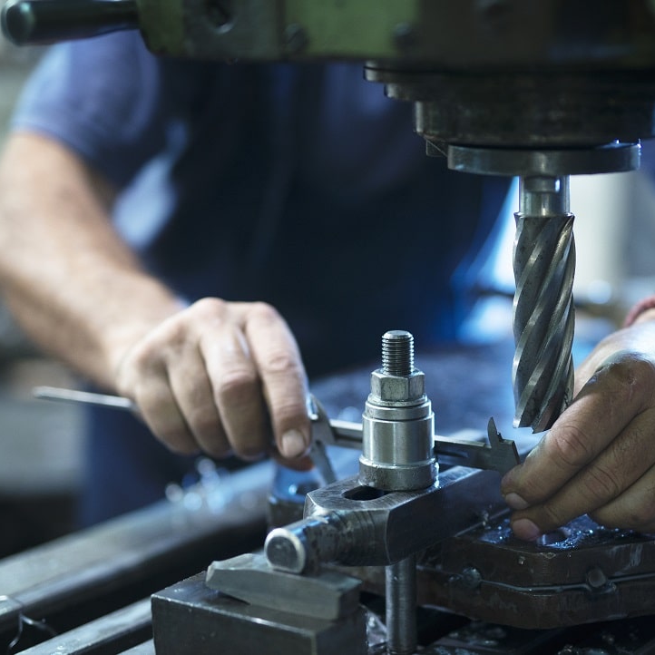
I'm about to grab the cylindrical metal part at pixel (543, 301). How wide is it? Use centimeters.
2.6 cm
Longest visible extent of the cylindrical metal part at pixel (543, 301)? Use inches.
4.6 in
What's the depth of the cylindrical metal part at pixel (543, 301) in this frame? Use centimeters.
79.8 cm
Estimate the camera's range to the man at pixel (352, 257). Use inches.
51.8 in
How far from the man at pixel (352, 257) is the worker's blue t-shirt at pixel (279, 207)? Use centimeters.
7.1 cm
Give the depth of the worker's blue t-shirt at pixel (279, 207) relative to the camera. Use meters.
1.282 m
